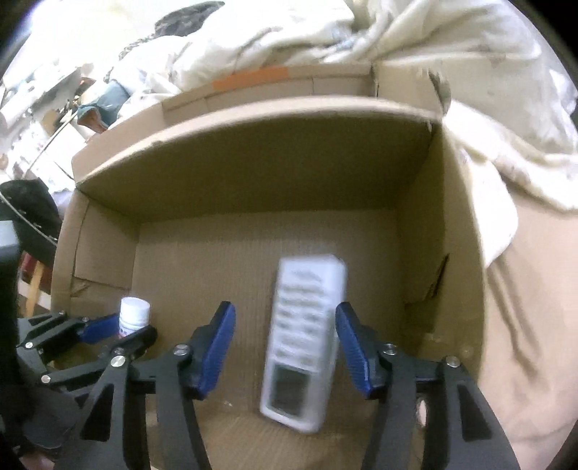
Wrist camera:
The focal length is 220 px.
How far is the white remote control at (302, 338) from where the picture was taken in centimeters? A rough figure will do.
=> approx. 13 cm
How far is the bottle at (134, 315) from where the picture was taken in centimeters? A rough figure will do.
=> approx. 14 cm
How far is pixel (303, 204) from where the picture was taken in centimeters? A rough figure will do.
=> approx. 18 cm
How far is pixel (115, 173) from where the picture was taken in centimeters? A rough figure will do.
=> approx. 12 cm
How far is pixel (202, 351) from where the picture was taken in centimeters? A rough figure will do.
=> approx. 8 cm
